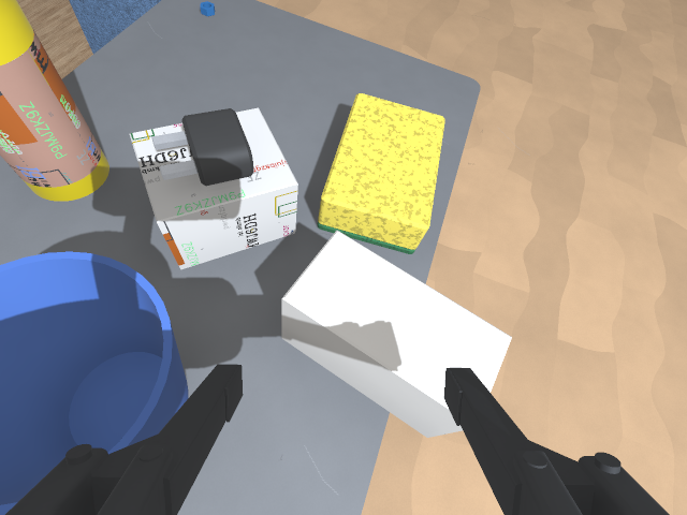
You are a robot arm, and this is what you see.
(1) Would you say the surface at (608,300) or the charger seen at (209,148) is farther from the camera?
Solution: The surface at (608,300) is the more distant one.
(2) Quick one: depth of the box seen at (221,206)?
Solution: The depth is 21.0 centimetres.
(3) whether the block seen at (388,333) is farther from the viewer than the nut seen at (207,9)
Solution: no
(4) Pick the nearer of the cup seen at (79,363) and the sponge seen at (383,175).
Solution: The cup is closer.
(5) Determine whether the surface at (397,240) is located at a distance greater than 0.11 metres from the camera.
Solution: yes
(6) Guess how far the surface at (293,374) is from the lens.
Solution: The camera is 22.4 centimetres from the surface at (293,374).
